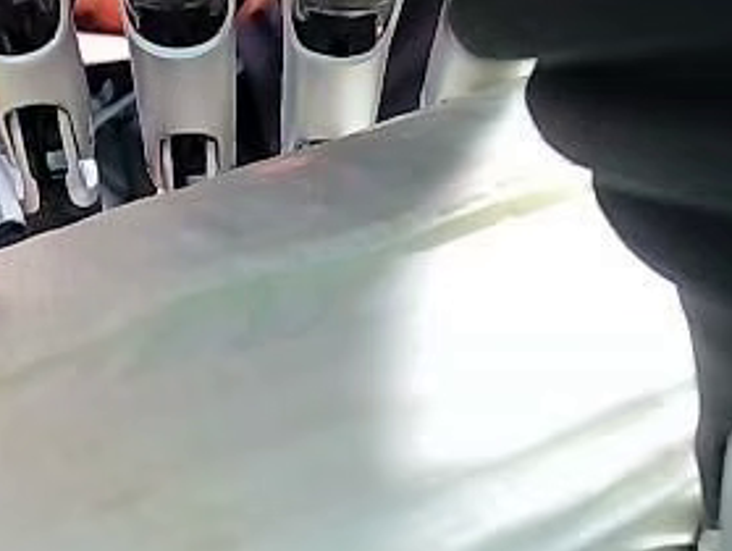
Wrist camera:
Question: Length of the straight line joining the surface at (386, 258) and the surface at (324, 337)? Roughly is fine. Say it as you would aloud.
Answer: thirteen millimetres

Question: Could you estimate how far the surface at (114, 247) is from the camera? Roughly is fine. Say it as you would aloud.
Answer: one hundred millimetres

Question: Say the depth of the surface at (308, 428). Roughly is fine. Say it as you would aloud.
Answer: one hundred three millimetres

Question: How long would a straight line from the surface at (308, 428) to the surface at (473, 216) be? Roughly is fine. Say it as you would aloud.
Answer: thirty-six millimetres

